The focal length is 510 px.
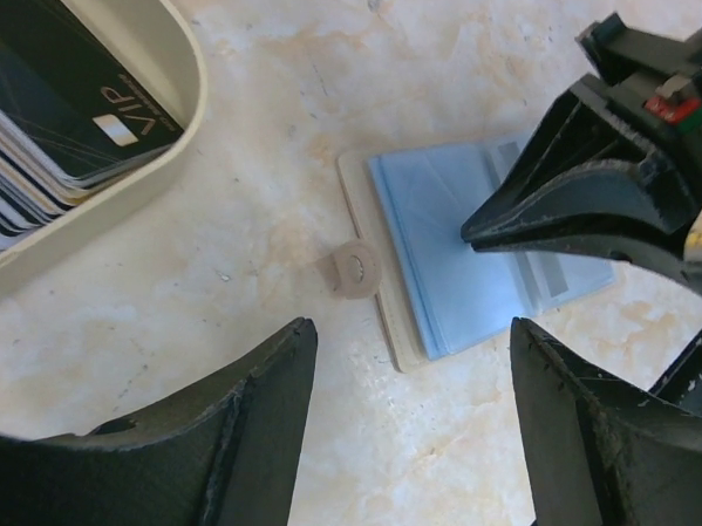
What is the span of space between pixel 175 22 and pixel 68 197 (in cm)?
6.6

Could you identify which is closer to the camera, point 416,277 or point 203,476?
point 203,476

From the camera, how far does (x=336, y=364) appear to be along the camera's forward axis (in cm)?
21.8

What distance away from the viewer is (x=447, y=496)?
22.6 centimetres

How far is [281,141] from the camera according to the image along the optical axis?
22.6 centimetres

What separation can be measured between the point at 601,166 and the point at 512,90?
0.537 feet

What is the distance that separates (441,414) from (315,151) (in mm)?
133

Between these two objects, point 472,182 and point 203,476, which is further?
point 472,182

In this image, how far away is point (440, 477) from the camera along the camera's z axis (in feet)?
0.741

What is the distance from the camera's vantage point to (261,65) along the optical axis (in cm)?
22.8

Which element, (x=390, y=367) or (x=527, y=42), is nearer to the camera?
(x=390, y=367)

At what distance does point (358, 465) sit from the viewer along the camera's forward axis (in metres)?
0.213

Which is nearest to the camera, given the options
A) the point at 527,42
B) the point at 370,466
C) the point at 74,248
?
the point at 74,248

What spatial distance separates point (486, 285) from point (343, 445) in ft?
0.329

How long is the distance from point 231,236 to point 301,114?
65 mm

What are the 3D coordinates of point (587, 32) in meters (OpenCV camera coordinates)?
(0.089, -0.087, 0.181)

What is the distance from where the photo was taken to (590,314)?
27.9 cm

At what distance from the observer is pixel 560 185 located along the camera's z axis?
0.162 meters

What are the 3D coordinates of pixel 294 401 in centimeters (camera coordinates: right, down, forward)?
(-1.3, 3.4, 12.6)

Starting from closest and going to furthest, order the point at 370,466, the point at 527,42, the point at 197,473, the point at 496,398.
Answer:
the point at 197,473 → the point at 370,466 → the point at 496,398 → the point at 527,42

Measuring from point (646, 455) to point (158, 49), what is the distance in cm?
19.6

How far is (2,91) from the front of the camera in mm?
149

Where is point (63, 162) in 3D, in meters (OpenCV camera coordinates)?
(-0.079, -0.028, 0.150)
